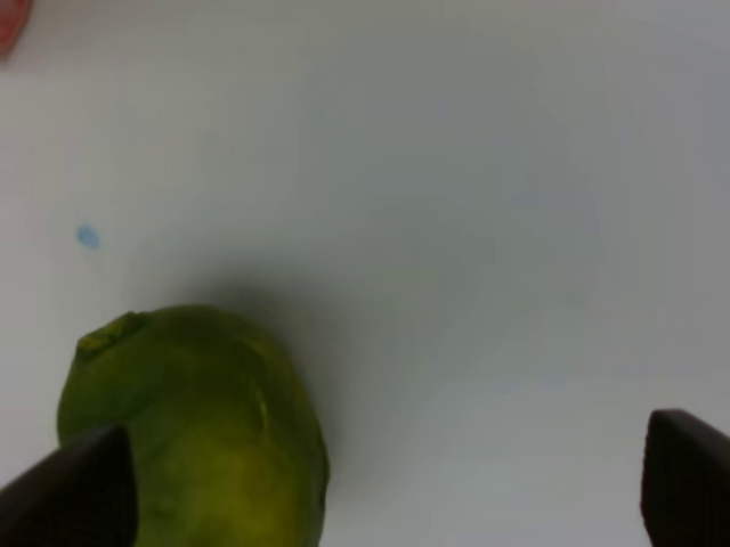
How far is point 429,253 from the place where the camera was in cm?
21.8

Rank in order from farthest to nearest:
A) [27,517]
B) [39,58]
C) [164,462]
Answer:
[39,58] → [164,462] → [27,517]

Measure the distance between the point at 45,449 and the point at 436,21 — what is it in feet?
0.608

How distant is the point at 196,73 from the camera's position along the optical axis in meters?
0.210

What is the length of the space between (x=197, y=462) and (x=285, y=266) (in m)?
0.073

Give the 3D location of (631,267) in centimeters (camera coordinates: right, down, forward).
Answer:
(8.4, -0.3, 21.8)

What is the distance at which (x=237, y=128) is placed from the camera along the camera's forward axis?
0.212 metres

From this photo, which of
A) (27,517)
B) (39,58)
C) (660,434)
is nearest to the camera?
(27,517)

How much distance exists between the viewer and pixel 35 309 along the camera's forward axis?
0.726ft

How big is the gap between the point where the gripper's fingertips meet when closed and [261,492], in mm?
63

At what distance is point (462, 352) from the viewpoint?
0.223 m

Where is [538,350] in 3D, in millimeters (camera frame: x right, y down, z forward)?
(56, 23, 222)

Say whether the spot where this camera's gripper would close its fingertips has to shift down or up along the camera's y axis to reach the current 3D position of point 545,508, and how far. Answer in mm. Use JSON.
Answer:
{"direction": "down", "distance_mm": 46}

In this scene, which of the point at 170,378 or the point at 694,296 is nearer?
the point at 170,378

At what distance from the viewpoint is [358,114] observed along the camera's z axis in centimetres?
21.2

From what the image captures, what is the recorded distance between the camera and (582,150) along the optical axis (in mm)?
213

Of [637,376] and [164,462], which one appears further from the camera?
[637,376]

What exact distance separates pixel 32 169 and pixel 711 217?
21.1cm

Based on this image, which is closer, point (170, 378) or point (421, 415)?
point (170, 378)

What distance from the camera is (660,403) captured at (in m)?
0.225

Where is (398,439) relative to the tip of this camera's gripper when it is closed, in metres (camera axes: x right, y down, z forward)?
(0.007, 0.023, 0.108)

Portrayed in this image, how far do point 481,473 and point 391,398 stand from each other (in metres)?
0.039

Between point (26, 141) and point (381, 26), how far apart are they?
0.374ft

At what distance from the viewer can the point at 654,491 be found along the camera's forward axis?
11.5 cm

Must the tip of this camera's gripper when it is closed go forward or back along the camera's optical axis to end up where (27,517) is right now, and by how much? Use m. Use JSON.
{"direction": "back", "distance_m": 0.032}

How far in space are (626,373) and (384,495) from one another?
89 millimetres

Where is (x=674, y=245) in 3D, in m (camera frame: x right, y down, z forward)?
(0.097, -0.010, 0.217)
